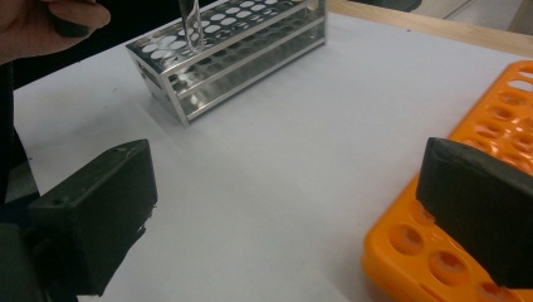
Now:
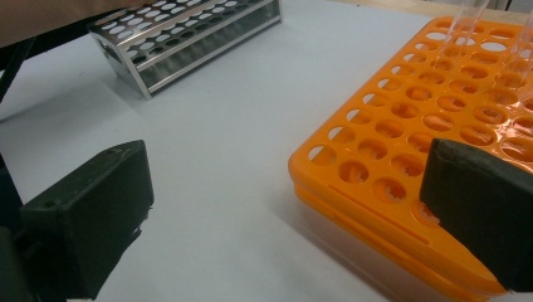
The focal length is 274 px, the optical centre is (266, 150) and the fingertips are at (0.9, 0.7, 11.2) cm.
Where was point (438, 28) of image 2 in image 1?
[523, 75]
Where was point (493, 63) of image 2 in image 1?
out of view
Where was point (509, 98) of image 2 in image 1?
out of view
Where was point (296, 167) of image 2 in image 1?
[376, 252]
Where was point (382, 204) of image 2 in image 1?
out of view
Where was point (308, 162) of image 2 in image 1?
[390, 248]
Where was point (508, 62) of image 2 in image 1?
out of view
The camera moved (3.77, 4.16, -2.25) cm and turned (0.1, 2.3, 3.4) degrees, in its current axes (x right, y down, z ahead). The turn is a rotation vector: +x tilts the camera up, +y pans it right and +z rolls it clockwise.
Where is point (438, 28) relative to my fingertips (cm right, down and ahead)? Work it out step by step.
Match in image 1: (523, 75)
Lens distortion: small
Corrected for the turn = (523, 75) rotated by (-0.1, -2.3, -3.4) degrees = (498, 64)
Disparity in x = 498 - 438 = 60 px
Pixels from centre = 498 - 266 = 232 px
Depth = (focal length × move right - pixels from centre × move ahead) / disparity = (274 × 3.77 - 232 × (-2.25)) / 60 = (1032.98 - (-522)) / 60 = 1554.98 / 60 = 25.9 cm
Right of the camera ≈ 16.5 cm
Down from the camera ≈ -11.7 cm
From the fingertips = (right, down, depth) - fingertips = (16.5, -11.7, 25.9) - (0.9, 0.7, 11.2) = (15.6, -12.4, 14.7) cm
If I closed now, would that point be between the fingertips? no
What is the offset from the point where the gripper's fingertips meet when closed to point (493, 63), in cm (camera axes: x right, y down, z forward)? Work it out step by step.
Match in image 1: out of view, so can't triangulate
Estimated depth ≈ 20.9 cm
Right of the camera ≈ 17.5 cm
Down from the camera ≈ -6.7 cm
From the fingertips = (right, down, depth) - fingertips = (17.5, -6.7, 20.9) - (0.9, 0.7, 11.2) = (16.6, -7.4, 9.7) cm
If I closed now, would that point be between the fingertips? no
